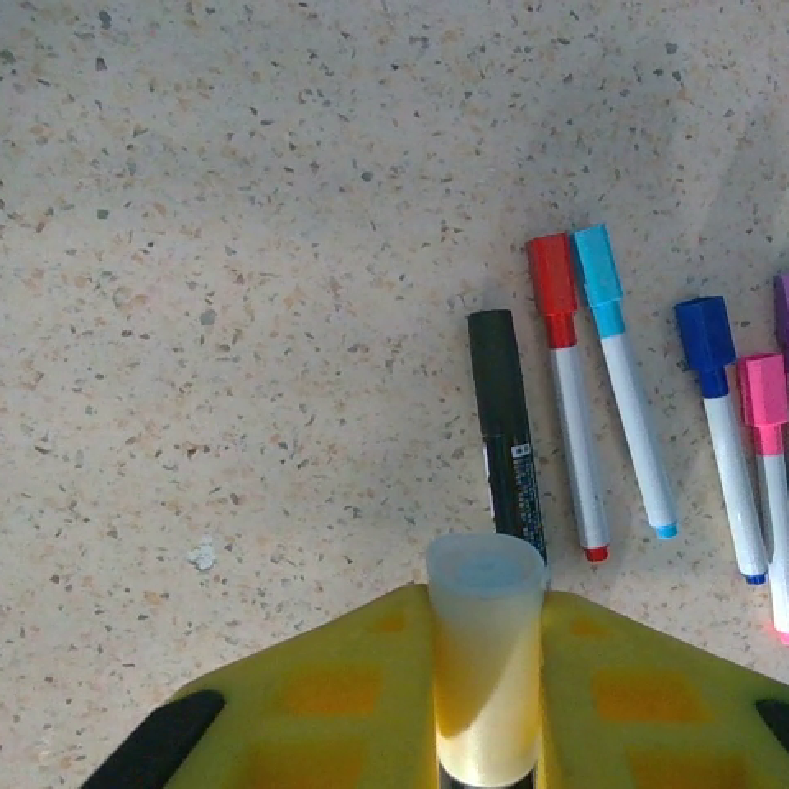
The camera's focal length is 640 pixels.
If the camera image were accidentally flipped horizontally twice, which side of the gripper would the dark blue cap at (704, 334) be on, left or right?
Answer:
right
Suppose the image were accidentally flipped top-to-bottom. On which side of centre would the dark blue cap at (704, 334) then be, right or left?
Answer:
right
